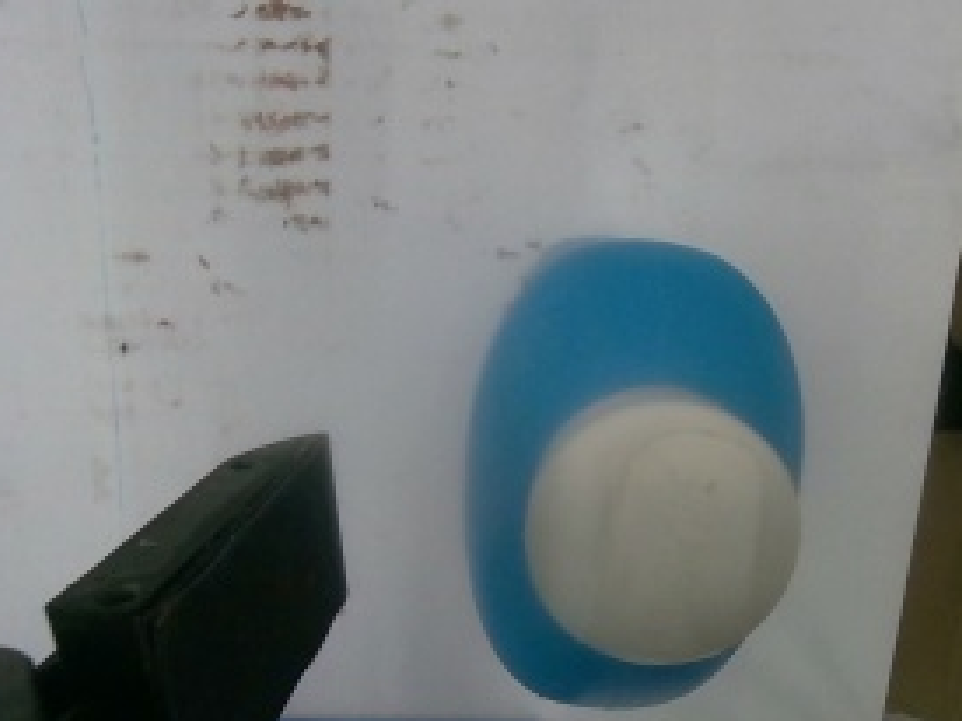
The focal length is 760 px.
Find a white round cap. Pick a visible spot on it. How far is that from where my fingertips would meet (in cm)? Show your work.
Where the fingertips would meet: pixel (648, 472), depth ≈ 11.4 cm
White round cap: pixel (666, 554), depth ≈ 8.1 cm
Forward = object depth - fingertip depth = 8.1 - 11.4 = -3.3 cm
Right of the fingertips ≈ -0.1 cm
Down from the fingertips ≈ 0.7 cm
Total distance = √(forward² + right² + down²) = √((-3.3)² + (-0.1)² + 0.7²) = 3.4 cm
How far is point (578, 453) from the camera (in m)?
0.08
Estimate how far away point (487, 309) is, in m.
0.27
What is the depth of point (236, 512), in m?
0.08
